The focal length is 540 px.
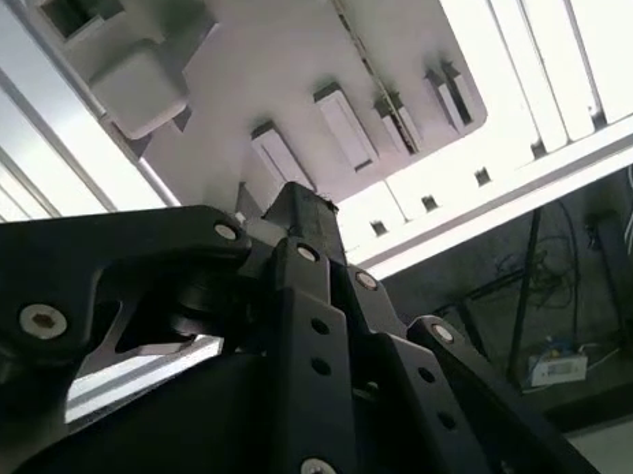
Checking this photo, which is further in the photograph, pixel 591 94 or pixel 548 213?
pixel 548 213

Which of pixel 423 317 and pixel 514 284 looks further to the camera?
pixel 514 284

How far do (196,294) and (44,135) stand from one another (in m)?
0.303

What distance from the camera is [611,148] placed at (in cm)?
38.3

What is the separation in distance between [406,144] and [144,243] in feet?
0.878

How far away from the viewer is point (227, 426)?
7.3 cm

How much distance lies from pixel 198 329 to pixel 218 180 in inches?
10.67

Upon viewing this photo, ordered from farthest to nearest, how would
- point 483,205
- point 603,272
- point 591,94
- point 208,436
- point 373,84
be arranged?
point 603,272 > point 483,205 > point 591,94 > point 373,84 > point 208,436

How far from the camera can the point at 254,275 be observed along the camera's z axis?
11.2cm

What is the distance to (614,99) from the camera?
1.198ft

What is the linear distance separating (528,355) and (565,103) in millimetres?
1340

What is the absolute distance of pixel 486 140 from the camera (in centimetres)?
37.5

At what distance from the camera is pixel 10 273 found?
73 mm

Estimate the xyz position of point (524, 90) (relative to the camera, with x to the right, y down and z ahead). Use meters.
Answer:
(0.132, -0.094, 0.360)

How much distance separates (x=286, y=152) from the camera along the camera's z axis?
0.351 meters

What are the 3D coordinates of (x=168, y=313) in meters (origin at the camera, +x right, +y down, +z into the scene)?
(-0.029, 0.015, 0.106)

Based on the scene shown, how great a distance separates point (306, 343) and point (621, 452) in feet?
5.855

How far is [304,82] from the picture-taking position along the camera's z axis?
0.337 meters

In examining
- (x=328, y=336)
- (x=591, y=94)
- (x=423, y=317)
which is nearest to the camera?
(x=328, y=336)

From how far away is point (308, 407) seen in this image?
0.241 ft

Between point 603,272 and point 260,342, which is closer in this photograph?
point 260,342

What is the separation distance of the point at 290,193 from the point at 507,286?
1.353 meters

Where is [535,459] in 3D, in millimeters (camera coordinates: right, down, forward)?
(38, 39, 97)
